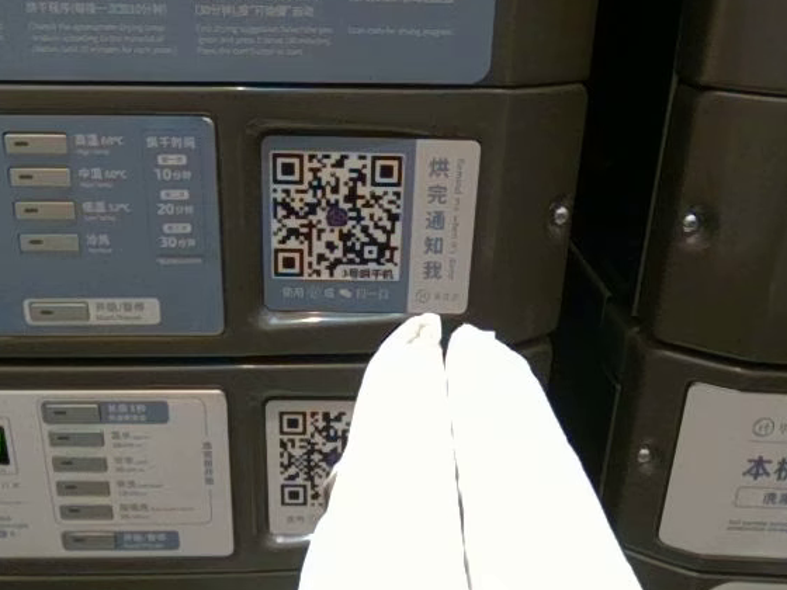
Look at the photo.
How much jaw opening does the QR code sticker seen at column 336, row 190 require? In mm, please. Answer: 63 mm
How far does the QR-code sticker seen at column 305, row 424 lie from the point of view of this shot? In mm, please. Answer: 488 mm
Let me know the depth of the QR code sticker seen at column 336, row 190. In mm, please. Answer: 429 mm
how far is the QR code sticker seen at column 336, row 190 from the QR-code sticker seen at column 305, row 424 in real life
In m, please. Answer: 0.125 m
